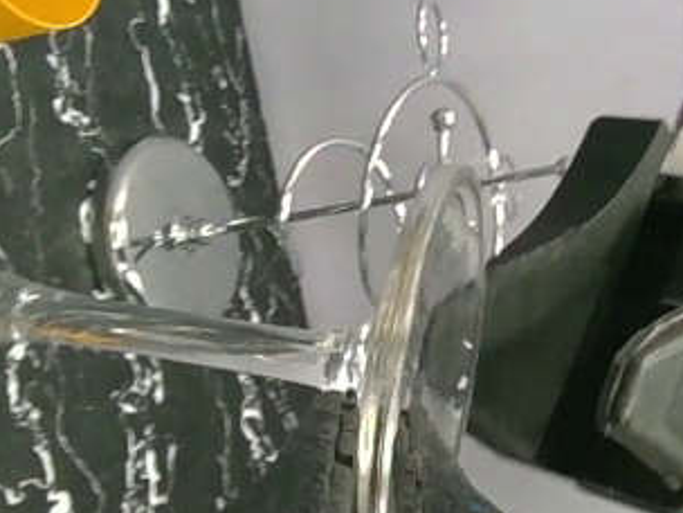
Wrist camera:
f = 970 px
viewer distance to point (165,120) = 0.73 meters.
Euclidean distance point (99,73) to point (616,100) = 0.39 meters.
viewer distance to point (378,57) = 0.84 meters.
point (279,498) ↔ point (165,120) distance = 0.66 meters.
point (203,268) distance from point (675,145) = 0.49 meters.
